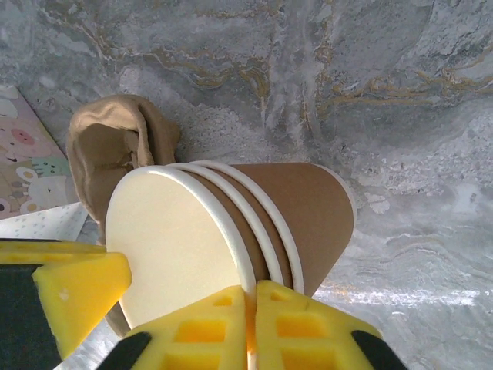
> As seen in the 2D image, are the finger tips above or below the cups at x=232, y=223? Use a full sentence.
The finger tips appear below the cups at x=232, y=223 in the 2D image.
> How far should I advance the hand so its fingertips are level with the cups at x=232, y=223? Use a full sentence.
The cups at x=232, y=223 lie ahead of the gripper tips, along the gripper axis, by 0.5 cm.
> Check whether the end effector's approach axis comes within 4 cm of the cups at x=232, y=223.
yes
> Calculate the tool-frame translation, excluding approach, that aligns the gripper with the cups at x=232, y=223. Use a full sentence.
In the gripper's frame, pointing the fingers straight at the cups at x=232, y=223 calls for a shift of 0.5 cm left and 2.4 cm up.
